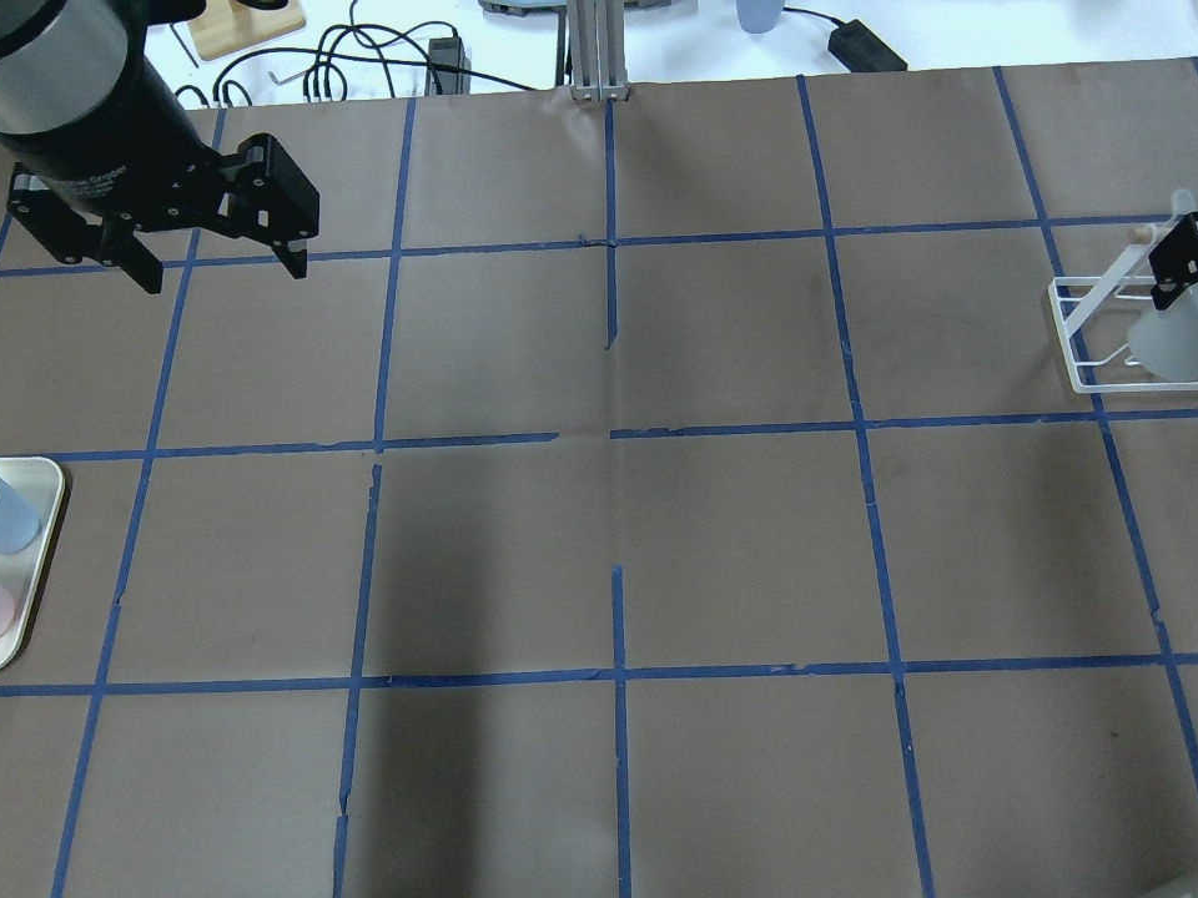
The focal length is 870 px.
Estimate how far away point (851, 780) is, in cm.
74.1
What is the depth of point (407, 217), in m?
1.01
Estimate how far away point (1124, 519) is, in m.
0.82
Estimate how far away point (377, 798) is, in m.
0.75
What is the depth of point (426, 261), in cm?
98.7
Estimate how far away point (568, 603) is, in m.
0.81
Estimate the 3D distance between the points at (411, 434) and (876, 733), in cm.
52.6
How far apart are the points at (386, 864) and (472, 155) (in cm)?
76.8
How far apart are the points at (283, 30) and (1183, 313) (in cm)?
119.0
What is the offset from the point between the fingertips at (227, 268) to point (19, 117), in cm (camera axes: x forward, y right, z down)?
-18.4, -0.8, -2.4
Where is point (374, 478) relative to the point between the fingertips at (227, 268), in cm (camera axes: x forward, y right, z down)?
33.2, 0.8, 14.2
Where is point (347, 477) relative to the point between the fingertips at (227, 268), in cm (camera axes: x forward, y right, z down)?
33.3, -2.0, 14.1
